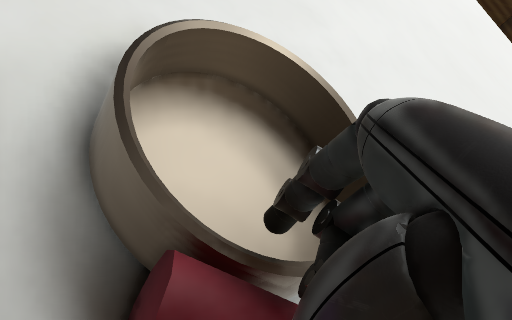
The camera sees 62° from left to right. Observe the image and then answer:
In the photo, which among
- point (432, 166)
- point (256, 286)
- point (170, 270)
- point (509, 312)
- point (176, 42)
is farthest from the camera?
point (176, 42)

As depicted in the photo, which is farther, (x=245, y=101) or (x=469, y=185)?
(x=245, y=101)

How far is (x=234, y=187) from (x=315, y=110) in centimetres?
9.7

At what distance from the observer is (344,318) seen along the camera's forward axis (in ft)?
0.29

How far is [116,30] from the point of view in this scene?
0.31 metres

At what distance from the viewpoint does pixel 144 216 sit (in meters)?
0.20

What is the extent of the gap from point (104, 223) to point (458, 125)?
0.599 ft

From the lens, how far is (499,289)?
6.7 cm

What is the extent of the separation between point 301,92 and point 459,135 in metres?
0.23

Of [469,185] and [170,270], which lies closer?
[469,185]

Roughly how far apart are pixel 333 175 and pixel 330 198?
25 mm

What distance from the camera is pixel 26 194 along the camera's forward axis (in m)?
0.21

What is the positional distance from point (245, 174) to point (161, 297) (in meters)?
0.13

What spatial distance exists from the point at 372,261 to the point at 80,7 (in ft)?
0.95

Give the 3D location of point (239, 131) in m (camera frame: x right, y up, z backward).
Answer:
(-0.012, 0.020, -0.305)

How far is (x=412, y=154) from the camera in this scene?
103 mm

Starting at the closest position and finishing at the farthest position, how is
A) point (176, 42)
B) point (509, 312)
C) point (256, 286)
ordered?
point (509, 312)
point (256, 286)
point (176, 42)

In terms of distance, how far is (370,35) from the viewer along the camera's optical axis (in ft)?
1.77

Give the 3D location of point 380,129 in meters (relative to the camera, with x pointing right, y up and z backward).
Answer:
(0.035, 0.009, -0.122)

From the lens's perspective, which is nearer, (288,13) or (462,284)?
(462,284)

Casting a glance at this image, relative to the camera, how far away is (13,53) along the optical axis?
0.25 m

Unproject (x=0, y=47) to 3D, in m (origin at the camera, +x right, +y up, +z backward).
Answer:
(-0.149, 0.066, -0.251)

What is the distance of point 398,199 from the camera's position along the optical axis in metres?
0.10
